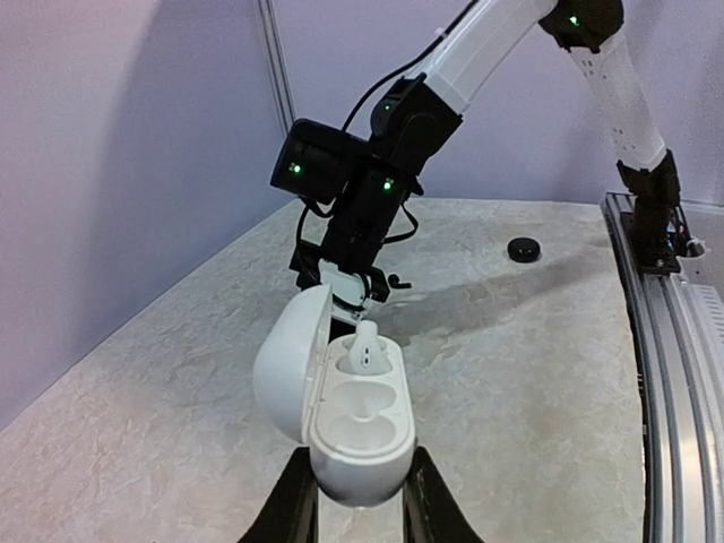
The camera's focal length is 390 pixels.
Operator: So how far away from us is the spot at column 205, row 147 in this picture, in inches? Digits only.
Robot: 28
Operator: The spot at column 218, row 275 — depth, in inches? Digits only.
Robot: 25
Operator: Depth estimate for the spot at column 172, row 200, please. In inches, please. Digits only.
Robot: 25
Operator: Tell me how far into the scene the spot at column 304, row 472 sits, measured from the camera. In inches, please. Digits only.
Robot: 3
